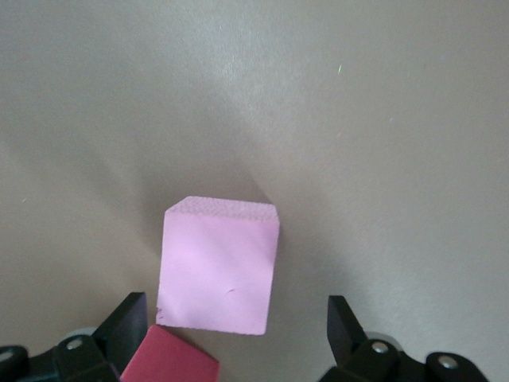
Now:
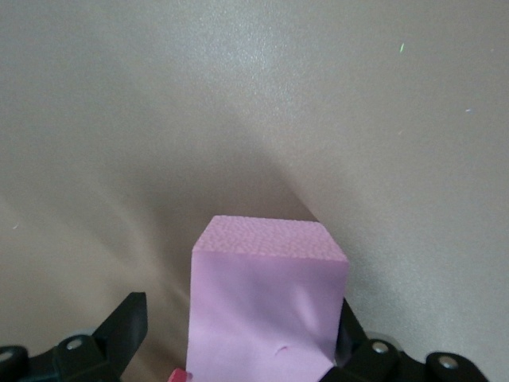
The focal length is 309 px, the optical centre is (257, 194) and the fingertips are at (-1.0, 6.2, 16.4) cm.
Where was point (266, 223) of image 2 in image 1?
[229, 202]
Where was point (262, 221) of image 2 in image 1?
[225, 201]
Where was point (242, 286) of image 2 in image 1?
[201, 241]
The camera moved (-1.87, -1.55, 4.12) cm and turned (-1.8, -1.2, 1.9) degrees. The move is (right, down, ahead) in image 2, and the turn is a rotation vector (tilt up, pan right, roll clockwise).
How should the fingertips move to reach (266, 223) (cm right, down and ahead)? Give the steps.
Same point in image 1: (229, 202)
Lens distortion: small
With the camera's turn undone = (229, 202) rotated by (1.8, 1.2, -1.9) degrees = (236, 193)
Disparity in x = 236 − 266 = -30 px
Pixels from centre = 236 − 257 = -21 px
Depth = (focal length × move right − pixels from centre × move ahead) / disparity = (309 × (-1.87) − (-21) × 4.12) / (-30) = (-577.83 − (-86.52)) / (-30) = -491.31 / (-30) = 16.4 cm
Right of the camera = (x − centre x) × depth / focal length = (266 − 257) × 16.4 / 309 = 0.5 cm
Down from the camera = (y − centre y) × depth / focal length = (223 − 194) × 16.4 / 309 = 1.5 cm
From the fingertips = (right, down, depth) − fingertips = (0.5, 1.5, 16.4) − (-1.0, 6.2, 16.4) = (1.5, -4.7, 0.0) cm
Between the fingers? no
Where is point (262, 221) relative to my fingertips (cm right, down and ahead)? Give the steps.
Same point in image 1: (225, 201)
Lens distortion: small
With the camera's turn undone = (225, 201) rotated by (1.8, 1.2, -1.9) degrees = (232, 192)
Disparity in x = 232 − 262 = -30 px
Pixels from centre = 232 − 257 = -25 px
Depth = (focal length × move right − pixels from centre × move ahead) / disparity = (309 × (-1.87) − (-25) × 4.12) / (-30) = (-577.83 − (-103)) / (-30) = -474.83 / (-30) = 15.8 cm
Right of the camera = (x − centre x) × depth / focal length = (262 − 257) × 15.8 / 309 = 0.3 cm
Down from the camera = (y − centre y) × depth / focal length = (221 − 194) × 15.8 / 309 = 1.4 cm
From the fingertips = (right, down, depth) − fingertips = (0.3, 1.4, 15.8) − (-1.0, 6.2, 16.4) = (1.3, -4.8, -0.6) cm
Between the fingers? no
